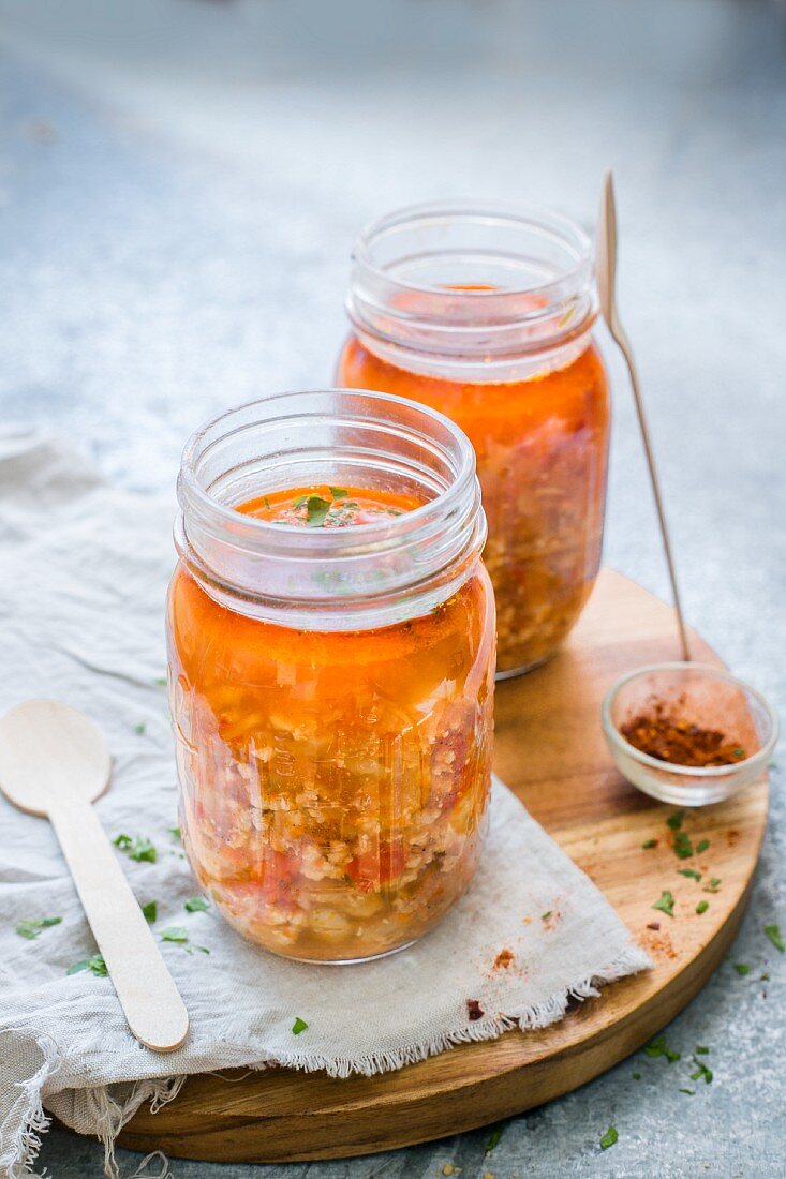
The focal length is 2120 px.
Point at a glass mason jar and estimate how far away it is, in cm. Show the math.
Location: (332, 672)
Edge pixels: (328, 393), (332, 959)
Span in the image = sqrt((332 - 328)**2 + (959 - 393)**2) = 566 px
Physical span ~ 13.9 cm
Depth = focal length * physical span / span in the image = 2120 * 13.9 / 566 = 52.1 cm
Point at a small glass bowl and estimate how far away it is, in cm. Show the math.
Location: (695, 707)
Edge pixels: (601, 710), (773, 747)
Span in the image = sqrt((773 - 601)**2 + (747 - 710)**2) = 176 px
Physical span ~ 5.2 cm
Depth = focal length * physical span / span in the image = 2120 * 5.2 / 176 = 62.6 cm
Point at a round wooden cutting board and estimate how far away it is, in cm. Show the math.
Location: (602, 848)
Edge pixels: (300, 1159), (715, 659)
Span in the image = sqrt((715 - 300)**2 + (1159 - 659)**2) = 650 px
Physical span ~ 17.3 cm
Depth = focal length * physical span / span in the image = 2120 * 17.3 / 650 = 56.4 cm
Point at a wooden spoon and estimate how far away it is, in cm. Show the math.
Location: (623, 342)
Edge pixels: (606, 176), (687, 660)
Span in the image = sqrt((687 - 606)**2 + (660 - 176)**2) = 491 px
Physical span ~ 13.9 cm
Depth = focal length * physical span / span in the image = 2120 * 13.9 / 491 = 60.0 cm
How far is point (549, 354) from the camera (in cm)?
59.7
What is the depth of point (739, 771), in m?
0.591
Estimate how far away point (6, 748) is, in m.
0.597
